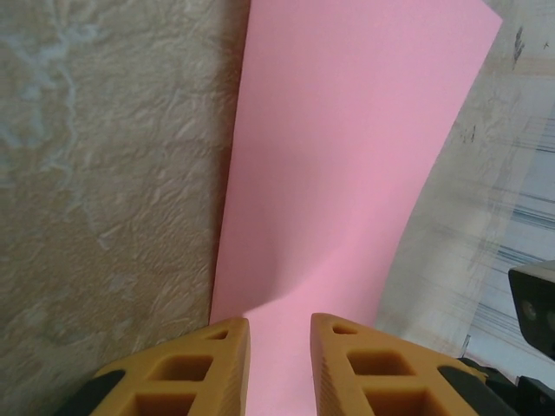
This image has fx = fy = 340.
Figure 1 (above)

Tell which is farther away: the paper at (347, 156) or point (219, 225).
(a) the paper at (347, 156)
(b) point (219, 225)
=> a
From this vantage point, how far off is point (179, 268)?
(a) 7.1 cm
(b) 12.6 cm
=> a
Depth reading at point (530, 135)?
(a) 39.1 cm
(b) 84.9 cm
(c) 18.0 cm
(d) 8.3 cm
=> a
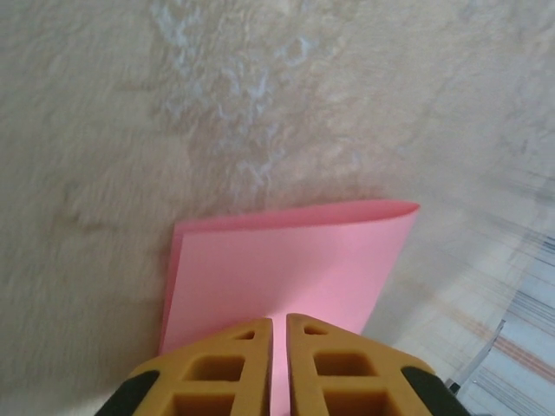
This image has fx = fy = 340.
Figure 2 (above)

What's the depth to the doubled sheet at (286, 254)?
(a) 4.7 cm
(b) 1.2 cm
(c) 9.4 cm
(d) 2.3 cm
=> c
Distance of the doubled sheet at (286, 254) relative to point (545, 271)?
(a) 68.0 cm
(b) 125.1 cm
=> a
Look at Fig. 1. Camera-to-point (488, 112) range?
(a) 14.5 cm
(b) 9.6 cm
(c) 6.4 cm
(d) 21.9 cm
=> d
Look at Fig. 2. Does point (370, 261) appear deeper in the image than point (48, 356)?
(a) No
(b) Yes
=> b
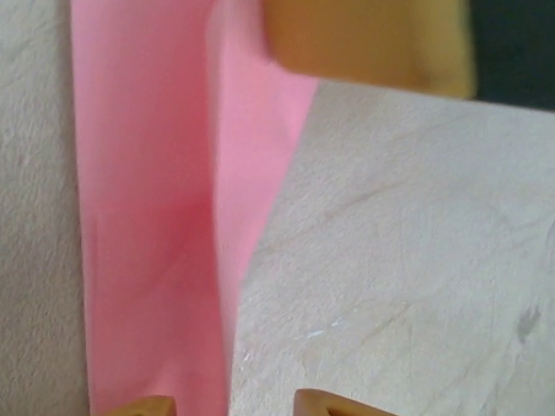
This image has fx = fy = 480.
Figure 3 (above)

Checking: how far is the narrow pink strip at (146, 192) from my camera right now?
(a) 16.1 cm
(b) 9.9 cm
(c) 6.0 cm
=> b
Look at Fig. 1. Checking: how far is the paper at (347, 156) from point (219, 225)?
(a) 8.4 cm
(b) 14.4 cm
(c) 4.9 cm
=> c
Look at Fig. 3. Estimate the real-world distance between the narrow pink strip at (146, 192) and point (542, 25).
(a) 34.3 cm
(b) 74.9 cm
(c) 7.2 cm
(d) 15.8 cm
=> c
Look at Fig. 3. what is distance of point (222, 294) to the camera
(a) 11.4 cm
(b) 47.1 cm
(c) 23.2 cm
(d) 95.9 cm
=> a
